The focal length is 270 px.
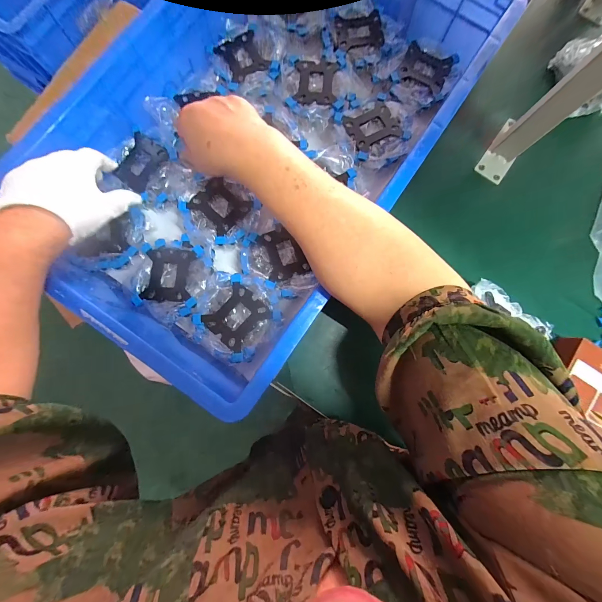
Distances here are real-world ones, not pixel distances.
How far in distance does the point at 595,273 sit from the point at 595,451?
0.309 m

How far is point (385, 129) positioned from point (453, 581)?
489 millimetres

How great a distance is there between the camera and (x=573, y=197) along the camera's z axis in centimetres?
40.0

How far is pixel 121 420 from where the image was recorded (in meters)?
1.073

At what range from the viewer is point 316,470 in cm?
27.6

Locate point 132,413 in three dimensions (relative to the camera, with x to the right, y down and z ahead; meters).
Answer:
(-0.686, 0.459, 1.104)

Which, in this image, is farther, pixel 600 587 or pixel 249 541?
pixel 249 541

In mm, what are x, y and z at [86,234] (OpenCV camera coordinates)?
(-237, -74, 300)

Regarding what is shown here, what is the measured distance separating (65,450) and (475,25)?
72.2 centimetres

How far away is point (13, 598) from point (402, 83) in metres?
0.663

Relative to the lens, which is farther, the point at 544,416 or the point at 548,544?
the point at 544,416

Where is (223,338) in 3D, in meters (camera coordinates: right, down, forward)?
(-0.103, 0.049, 0.360)

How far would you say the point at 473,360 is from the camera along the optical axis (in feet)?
0.636

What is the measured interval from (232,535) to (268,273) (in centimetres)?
27.6

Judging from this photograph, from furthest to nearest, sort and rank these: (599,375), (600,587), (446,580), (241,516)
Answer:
(599,375) > (241,516) > (446,580) > (600,587)

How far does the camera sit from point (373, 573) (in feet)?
0.556

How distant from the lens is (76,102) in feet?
1.102

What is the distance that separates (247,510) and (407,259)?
264 millimetres

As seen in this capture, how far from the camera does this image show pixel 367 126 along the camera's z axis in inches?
16.12

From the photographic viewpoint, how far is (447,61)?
0.426m

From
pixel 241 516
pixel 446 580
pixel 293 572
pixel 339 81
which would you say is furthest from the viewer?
pixel 339 81

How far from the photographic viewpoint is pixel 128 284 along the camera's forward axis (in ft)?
1.256

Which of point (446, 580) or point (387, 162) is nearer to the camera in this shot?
point (446, 580)
